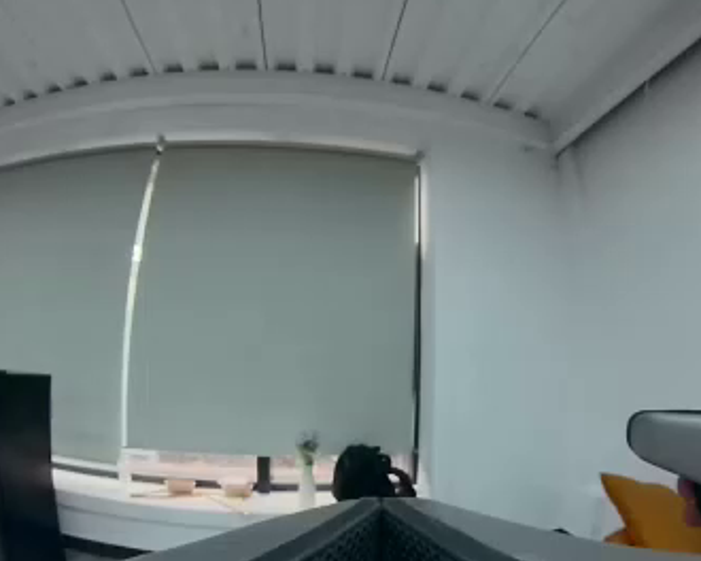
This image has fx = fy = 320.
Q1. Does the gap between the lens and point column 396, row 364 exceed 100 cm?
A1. yes

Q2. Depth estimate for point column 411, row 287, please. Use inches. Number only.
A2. 74.2

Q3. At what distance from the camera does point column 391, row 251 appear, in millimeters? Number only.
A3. 1926

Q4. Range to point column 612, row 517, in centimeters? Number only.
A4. 110.4

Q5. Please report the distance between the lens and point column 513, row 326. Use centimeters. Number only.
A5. 167.8

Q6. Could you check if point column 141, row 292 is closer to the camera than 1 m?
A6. no

